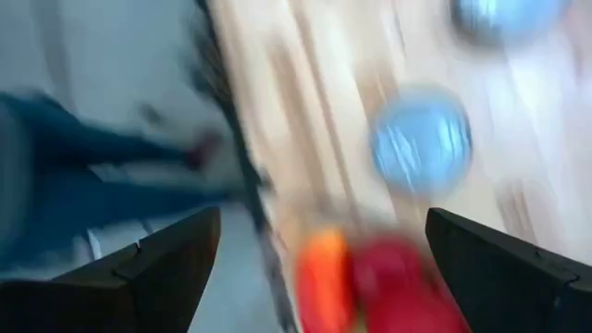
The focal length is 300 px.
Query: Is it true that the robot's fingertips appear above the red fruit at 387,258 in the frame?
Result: Yes
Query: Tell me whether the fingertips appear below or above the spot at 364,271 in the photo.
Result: Above
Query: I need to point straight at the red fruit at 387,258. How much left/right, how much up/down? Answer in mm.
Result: 66 millimeters right / 105 millimeters down
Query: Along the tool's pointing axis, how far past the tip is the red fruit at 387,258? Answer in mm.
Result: Approx. 115 millimeters
